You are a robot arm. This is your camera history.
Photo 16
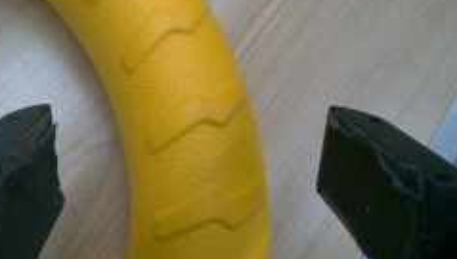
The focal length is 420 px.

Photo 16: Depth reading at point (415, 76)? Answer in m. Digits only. 0.206
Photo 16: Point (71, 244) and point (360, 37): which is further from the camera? point (360, 37)
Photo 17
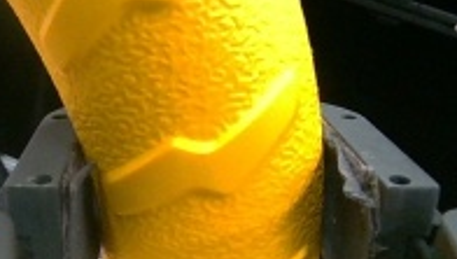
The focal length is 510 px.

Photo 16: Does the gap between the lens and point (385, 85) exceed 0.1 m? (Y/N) Y
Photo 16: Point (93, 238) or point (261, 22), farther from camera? point (261, 22)
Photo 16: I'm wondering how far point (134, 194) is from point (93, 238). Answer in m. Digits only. 0.032
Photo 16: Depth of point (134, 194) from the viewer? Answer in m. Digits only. 0.120
